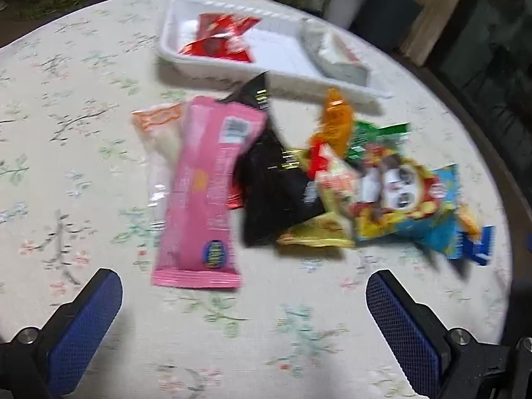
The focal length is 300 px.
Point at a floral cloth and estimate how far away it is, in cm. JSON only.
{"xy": [272, 386], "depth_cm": 12.8}
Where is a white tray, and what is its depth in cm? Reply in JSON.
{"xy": [278, 54], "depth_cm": 36.1}
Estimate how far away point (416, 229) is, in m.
0.199
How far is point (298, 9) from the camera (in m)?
1.684
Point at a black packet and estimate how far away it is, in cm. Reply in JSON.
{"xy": [281, 197], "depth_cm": 17.8}
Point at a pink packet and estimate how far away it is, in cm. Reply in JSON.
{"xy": [195, 256], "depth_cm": 15.6}
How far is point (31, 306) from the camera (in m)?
0.119
